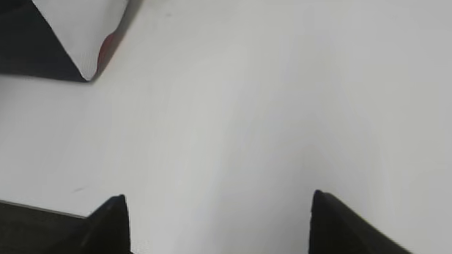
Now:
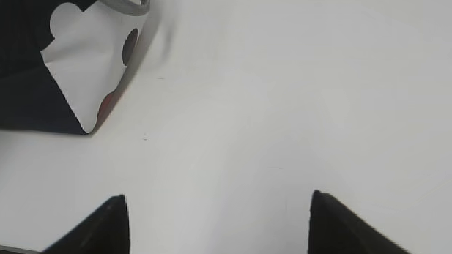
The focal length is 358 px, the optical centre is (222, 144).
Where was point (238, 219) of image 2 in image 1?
[251, 180]
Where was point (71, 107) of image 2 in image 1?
[67, 52]
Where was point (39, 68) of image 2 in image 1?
[27, 6]
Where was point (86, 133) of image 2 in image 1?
[86, 81]
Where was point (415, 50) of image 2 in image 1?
out of view
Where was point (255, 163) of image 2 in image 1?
[272, 118]
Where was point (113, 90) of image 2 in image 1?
[113, 30]
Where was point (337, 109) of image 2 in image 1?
[368, 55]
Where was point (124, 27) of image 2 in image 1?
out of view
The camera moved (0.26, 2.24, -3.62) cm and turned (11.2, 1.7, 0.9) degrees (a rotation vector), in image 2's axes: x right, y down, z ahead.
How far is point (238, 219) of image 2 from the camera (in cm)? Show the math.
Same point in image 1: (251, 180)
Lens distortion: small
With the camera's turn undone = (251, 180) rotated by (-11.2, -1.7, -0.9) degrees = (242, 253)
Shift in y = 253 - 219 = 34 px
Pixels from centre = 253 - 144 = 109 px
Depth = (focal length * move down - pixels from centre * move ahead) / shift = (358 * 2.24 - 109 * (-3.62)) / 34 = (801.92 - (-394.58)) / 34 = 1196.5 / 34 = 35.2 cm
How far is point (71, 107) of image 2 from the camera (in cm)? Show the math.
Same point in image 1: (67, 52)
Lens distortion: small
With the camera's turn undone = (67, 52) rotated by (-11.2, -1.7, -0.9) degrees = (58, 126)
Shift in y = 126 - 107 = 19 px
Pixels from centre = 126 - 144 = -18 px
Depth = (focal length * move down - pixels from centre * move ahead) / shift = (358 * 2.24 - (-18) * (-3.62)) / 19 = (801.92 - 65.16) / 19 = 736.76 / 19 = 38.8 cm
